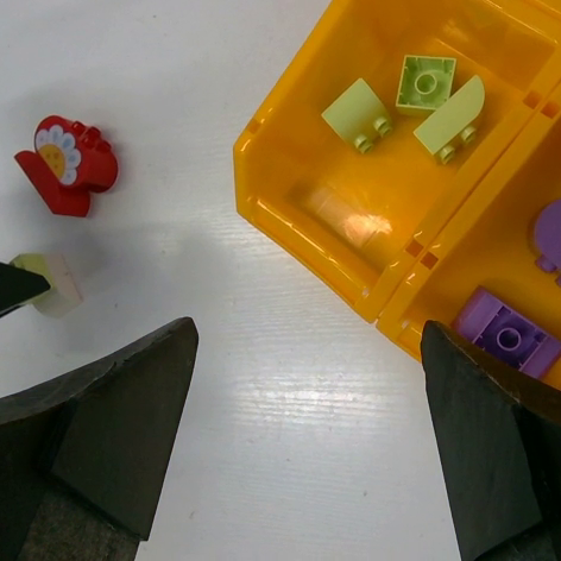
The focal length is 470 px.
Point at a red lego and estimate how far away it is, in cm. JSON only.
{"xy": [71, 163], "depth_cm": 35.4}
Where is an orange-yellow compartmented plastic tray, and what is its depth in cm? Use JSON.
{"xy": [352, 213], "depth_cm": 31.9}
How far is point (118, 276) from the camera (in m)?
0.381
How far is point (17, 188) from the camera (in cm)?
41.2
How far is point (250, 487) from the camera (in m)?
0.350
